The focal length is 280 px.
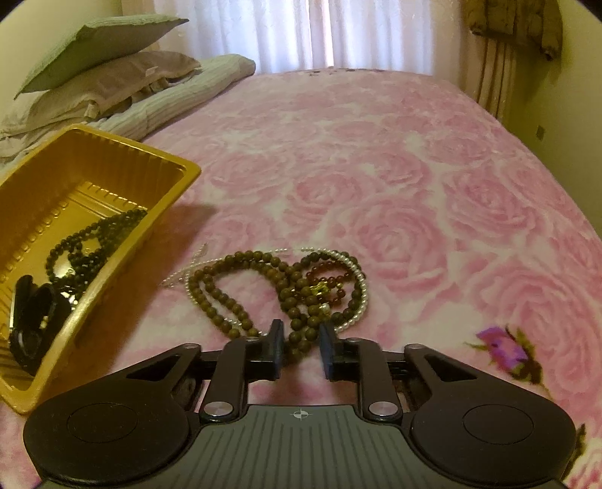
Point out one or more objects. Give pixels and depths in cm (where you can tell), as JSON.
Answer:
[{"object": "pink bedcover", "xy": [414, 188], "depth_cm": 28.0}, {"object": "reddish bead bracelet", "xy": [331, 278]}, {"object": "tray", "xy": [151, 152], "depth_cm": 24.9}, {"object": "brown bead necklace", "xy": [241, 297]}, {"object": "pearl string", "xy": [361, 286]}]

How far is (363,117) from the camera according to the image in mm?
505

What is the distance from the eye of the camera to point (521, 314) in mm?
152

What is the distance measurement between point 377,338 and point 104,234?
0.855ft

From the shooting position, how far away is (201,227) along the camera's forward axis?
0.262 m

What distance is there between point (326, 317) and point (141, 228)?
156mm

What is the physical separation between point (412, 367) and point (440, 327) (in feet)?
0.337

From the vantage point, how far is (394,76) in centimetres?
85.3

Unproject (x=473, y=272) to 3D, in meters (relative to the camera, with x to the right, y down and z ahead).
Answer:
(0.133, 0.010, 0.187)

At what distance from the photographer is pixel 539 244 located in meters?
0.195

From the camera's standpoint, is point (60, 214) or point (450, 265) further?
point (60, 214)

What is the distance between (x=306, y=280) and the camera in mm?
196

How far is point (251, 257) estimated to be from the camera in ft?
0.710

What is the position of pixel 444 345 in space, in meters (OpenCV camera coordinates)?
(0.089, 0.053, 0.151)

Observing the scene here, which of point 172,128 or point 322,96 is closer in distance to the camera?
point 172,128

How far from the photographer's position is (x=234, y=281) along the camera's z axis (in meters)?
0.209

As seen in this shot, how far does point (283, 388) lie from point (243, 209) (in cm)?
18.7

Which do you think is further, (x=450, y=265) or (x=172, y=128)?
(x=172, y=128)
